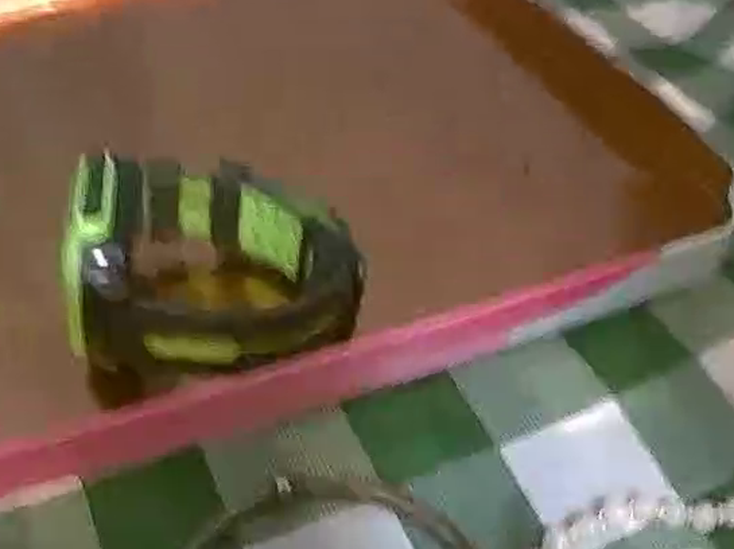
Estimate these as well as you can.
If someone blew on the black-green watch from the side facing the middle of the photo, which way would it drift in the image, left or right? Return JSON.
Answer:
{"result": "left"}
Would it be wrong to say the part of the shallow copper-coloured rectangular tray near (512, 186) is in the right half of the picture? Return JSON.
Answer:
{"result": "no"}
